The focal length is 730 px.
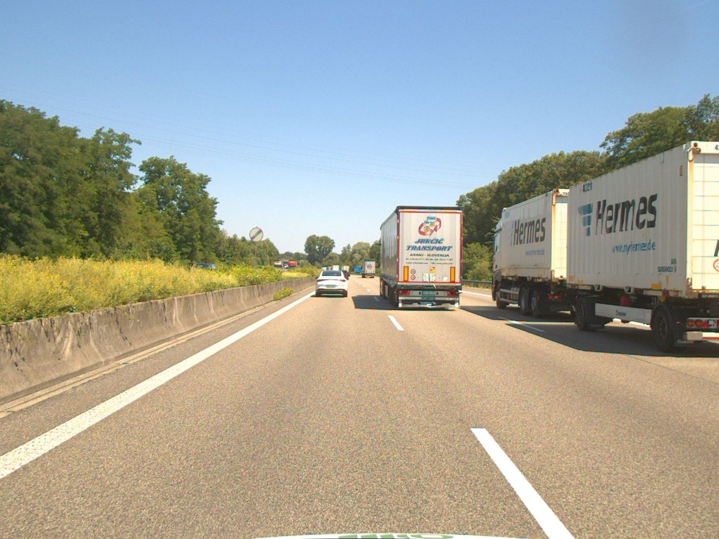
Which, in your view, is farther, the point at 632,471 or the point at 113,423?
the point at 113,423

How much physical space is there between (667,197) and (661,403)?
6791mm

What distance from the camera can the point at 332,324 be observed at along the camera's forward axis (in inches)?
810

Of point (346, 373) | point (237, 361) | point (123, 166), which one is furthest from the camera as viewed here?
point (123, 166)

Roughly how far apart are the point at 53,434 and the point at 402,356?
24.0ft

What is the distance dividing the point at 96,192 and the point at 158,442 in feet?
219

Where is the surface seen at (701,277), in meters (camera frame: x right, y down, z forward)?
(6.08, 0.13, 12.90)

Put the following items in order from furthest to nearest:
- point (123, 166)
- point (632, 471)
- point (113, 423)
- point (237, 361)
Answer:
point (123, 166)
point (237, 361)
point (113, 423)
point (632, 471)

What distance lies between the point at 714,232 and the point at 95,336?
10.4 meters

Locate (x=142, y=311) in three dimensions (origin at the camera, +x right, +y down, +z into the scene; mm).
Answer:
(-4166, 766, 13935)

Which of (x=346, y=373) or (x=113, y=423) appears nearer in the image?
(x=113, y=423)

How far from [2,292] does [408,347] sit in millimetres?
7723

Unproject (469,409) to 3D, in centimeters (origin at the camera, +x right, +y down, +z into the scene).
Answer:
(124, 151, 820)

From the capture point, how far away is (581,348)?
14.7 metres

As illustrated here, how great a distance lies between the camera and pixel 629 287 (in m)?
16.4

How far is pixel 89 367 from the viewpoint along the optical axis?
10639 mm

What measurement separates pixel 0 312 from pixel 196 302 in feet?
33.3

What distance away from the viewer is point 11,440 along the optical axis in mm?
6443

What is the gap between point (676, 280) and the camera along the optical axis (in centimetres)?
1380

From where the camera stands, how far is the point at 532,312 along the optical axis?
24.9m

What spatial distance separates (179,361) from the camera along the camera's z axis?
11.9m

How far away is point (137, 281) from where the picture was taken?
1485 centimetres

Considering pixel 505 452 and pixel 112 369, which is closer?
pixel 505 452
